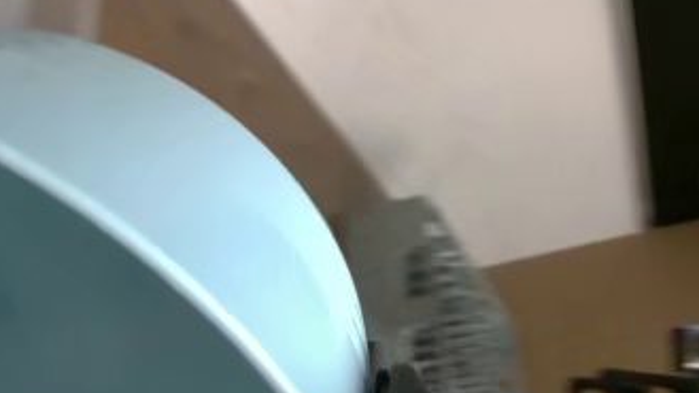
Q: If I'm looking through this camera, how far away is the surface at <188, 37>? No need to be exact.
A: 57 cm
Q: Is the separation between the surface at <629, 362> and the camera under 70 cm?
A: nope
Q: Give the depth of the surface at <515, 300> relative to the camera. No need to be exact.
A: 128 cm
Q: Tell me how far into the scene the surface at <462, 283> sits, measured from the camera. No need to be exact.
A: 92 cm
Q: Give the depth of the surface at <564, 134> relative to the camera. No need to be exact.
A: 94 cm
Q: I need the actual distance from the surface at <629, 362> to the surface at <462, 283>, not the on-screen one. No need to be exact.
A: 43 cm
